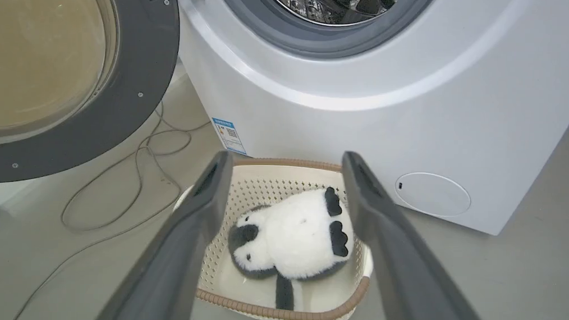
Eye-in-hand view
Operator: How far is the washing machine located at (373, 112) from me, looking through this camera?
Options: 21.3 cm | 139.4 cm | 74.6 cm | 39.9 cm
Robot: 39.9 cm
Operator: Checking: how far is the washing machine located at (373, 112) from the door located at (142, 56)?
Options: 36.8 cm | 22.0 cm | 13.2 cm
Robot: 36.8 cm
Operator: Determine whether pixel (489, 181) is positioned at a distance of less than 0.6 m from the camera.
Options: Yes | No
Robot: Yes
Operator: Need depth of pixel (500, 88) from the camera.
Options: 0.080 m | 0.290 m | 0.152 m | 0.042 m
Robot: 0.290 m
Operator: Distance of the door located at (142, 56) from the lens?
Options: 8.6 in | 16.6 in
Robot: 16.6 in
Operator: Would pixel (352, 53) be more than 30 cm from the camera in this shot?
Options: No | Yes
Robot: Yes
